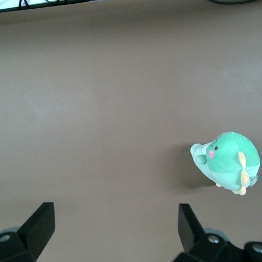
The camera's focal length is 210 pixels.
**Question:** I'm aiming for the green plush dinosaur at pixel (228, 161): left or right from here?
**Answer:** right

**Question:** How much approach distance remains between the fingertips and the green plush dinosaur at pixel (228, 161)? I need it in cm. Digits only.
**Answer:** 25.5

